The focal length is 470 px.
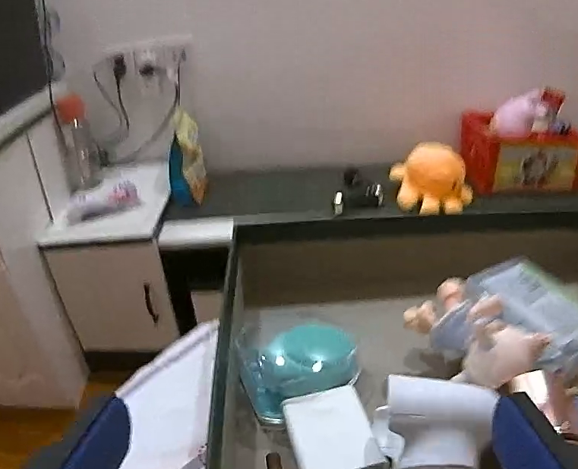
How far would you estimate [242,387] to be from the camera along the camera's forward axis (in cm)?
23.3

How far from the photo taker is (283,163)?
1.324 metres

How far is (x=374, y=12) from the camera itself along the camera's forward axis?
111.0 cm

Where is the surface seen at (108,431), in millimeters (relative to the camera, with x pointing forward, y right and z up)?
(95, -42, -44)

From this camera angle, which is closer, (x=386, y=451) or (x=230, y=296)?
(x=386, y=451)

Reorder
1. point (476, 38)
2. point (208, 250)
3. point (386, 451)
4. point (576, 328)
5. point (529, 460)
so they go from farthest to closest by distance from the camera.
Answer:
point (476, 38) > point (208, 250) > point (576, 328) > point (386, 451) > point (529, 460)

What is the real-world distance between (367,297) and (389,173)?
0.968 meters

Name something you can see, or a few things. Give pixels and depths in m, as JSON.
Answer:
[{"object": "teal round case", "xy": [307, 362], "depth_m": 0.231}, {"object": "orange plush octopus", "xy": [429, 179], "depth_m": 1.036}, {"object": "red box", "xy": [523, 152], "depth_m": 1.082}, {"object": "white charger plug", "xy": [334, 445], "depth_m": 0.195}]

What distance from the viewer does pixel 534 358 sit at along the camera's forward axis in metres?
0.208

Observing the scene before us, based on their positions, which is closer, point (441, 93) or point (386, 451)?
point (386, 451)

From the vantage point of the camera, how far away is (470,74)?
1190 mm

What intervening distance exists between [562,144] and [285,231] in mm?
1071

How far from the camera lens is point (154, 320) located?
111.3 centimetres

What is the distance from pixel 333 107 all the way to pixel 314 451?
114.4cm

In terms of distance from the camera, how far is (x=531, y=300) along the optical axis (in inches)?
10.09

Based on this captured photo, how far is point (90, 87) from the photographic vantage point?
117.5 centimetres

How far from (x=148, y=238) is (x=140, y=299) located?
0.583 feet

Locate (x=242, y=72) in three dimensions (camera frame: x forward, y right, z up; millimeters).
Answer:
(1189, -124, 430)
